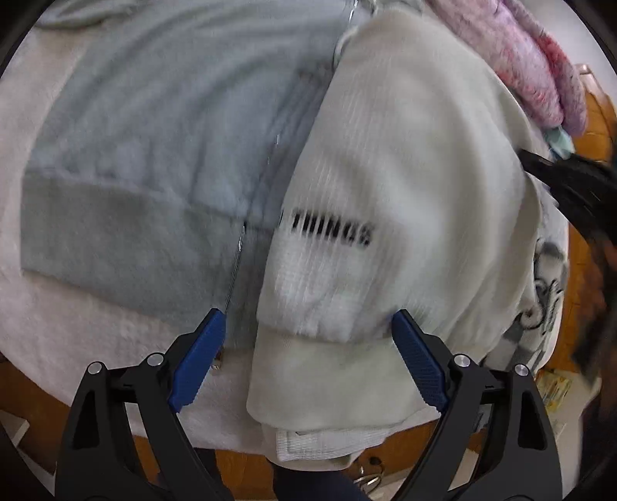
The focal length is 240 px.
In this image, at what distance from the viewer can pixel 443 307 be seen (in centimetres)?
11.9

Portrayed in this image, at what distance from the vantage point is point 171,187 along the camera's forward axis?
130 mm

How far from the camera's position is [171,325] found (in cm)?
13.6

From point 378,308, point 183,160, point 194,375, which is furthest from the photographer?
point 183,160

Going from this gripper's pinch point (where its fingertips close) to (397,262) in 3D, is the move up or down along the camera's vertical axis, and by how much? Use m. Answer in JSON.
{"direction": "up", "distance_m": 0.029}

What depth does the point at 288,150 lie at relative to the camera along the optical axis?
156 mm

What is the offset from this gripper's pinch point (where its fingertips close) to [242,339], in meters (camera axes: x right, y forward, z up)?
(-0.044, 0.021, -0.028)

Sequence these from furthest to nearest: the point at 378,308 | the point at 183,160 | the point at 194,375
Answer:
the point at 183,160 > the point at 378,308 > the point at 194,375

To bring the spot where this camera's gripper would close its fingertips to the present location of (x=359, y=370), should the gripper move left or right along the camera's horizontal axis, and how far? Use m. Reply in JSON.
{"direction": "right", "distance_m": 0.029}

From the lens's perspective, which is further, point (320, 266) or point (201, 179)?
point (201, 179)

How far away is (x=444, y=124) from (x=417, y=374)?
0.123 meters

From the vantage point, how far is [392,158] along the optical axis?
9.5 cm

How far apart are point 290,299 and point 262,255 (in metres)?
0.064

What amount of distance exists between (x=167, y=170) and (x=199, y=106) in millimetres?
50

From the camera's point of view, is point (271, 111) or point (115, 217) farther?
point (271, 111)

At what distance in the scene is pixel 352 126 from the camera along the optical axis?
0.094 meters

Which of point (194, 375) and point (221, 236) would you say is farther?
point (221, 236)

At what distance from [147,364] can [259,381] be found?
6.1 centimetres

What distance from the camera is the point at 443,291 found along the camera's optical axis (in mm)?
117

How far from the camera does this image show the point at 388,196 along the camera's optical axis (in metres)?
0.094

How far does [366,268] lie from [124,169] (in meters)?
0.158

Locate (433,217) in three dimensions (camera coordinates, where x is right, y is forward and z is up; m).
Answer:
(0.062, 0.105, 0.016)

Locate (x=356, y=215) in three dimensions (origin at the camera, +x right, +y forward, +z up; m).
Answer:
(0.020, 0.095, 0.014)

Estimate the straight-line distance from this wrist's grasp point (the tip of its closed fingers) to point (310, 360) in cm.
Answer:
3.1

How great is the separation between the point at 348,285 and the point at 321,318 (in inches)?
0.73

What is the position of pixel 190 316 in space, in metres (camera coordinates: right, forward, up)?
(-0.078, 0.140, -0.045)

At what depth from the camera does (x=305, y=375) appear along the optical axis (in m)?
0.107
